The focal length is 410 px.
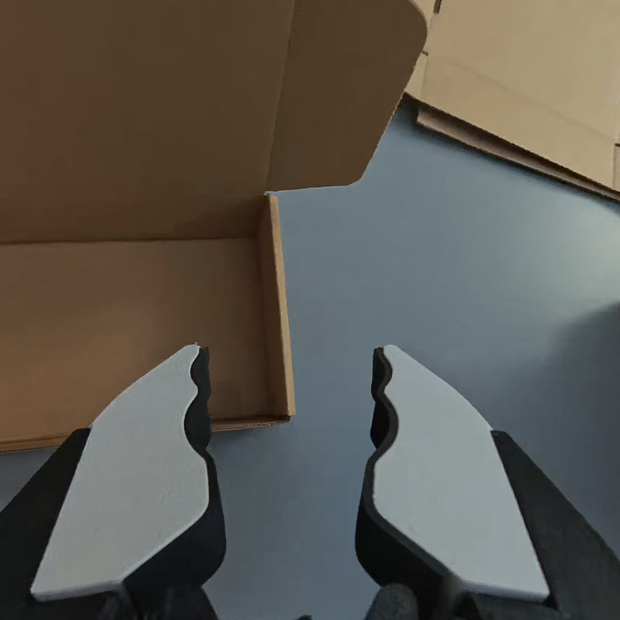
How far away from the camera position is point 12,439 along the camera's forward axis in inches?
7.04

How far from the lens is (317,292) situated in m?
0.24

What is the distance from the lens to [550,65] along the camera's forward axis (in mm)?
314

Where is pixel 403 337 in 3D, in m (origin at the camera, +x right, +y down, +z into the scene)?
(0.053, 0.019, 0.241)

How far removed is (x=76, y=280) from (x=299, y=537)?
6.90 inches

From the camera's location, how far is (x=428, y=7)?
0.30 m

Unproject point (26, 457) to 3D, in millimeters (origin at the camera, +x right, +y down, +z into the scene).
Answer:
(-136, 71, 178)

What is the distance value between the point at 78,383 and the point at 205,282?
0.08 metres

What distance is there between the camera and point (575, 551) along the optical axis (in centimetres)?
6.3

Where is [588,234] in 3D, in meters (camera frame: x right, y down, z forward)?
(0.184, -0.045, 0.292)

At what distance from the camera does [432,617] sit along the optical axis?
0.06m

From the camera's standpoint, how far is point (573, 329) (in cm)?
27.0

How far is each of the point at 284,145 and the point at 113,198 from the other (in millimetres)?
78

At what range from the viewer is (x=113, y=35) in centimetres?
12.4

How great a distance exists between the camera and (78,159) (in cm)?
16.0
